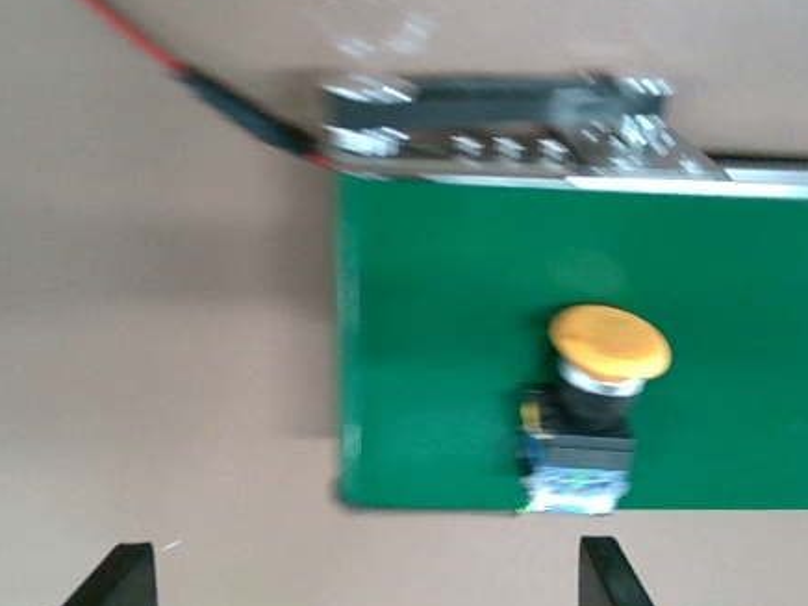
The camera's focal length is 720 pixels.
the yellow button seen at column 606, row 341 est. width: 0.028 m.
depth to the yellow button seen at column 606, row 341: 0.256 m.
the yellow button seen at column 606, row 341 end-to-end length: 0.042 m.
